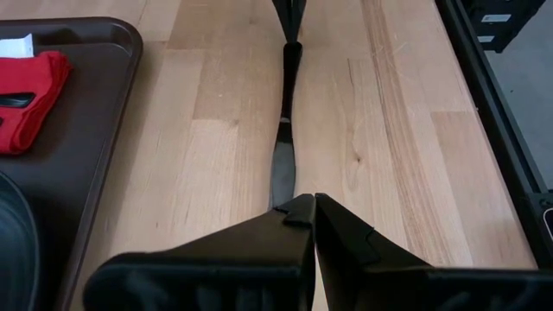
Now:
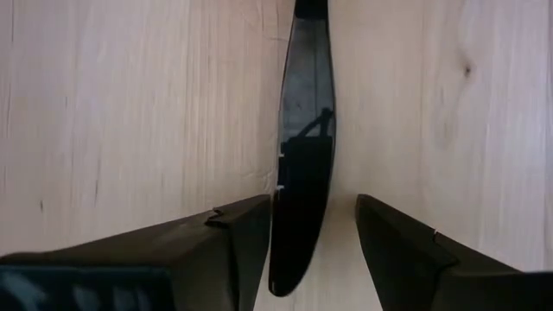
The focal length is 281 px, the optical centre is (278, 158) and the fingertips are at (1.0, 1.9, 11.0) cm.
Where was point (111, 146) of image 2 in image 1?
[196, 195]
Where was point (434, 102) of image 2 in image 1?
[346, 174]
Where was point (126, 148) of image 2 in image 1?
[204, 196]
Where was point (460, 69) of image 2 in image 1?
[355, 159]
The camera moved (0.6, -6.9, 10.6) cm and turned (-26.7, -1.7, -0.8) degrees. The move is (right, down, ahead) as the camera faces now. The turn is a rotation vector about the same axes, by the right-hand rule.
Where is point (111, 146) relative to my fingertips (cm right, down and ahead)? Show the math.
In image 1: (196, 195)
Lens distortion: small
Without the rotation = (196, 195) rotated by (26.7, 1.7, 0.8) degrees = (202, 59)
Disparity in x = 202 - 111 = 91 px
Pixels from centre = 202 - 278 = -76 px
Depth = (focal length * move right - pixels from centre * move ahead) / disparity = (281 * 0.6 - (-76) * 10.6) / 91 = (168.6 - (-805.6)) / 91 = 974.2 / 91 = 10.7 cm
Right of the camera = (x - centre x) * depth / focal length = (111 - 278) * 10.7 / 281 = -6.4 cm
Down from the camera = (y - centre y) * depth / focal length = (146 - 158) * 10.7 / 281 = -0.5 cm
From the fingertips = (right, down, depth) - fingertips = (-6.4, -0.5, 10.7) - (1.0, 1.9, 11.0) = (-7.4, -2.4, -0.3) cm
Would closing now pinch that exact spot? no
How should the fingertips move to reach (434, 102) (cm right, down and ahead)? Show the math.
In image 1: (346, 174)
Lens distortion: small
Without the rotation = (346, 174) rotated by (26.7, 1.7, 0.8) degrees = (362, 37)
Disparity in x = 362 - 434 = -72 px
Pixels from centre = 362 - 278 = 84 px
Depth = (focal length * move right - pixels from centre * move ahead) / disparity = (281 * 0.6 - 84 * 10.6) / (-72) = (168.6 - 890.4) / (-72) = -721.8 / (-72) = 10.0 cm
Right of the camera = (x - centre x) * depth / focal length = (434 - 278) * 10.0 / 281 = 5.6 cm
Down from the camera = (y - centre y) * depth / focal length = (102 - 158) * 10.0 / 281 = -2.0 cm
From the fingertips = (right, down, depth) - fingertips = (5.6, -2.0, 10.0) - (1.0, 1.9, 11.0) = (4.6, -3.9, -1.0) cm
Would closing now pinch that exact spot? no
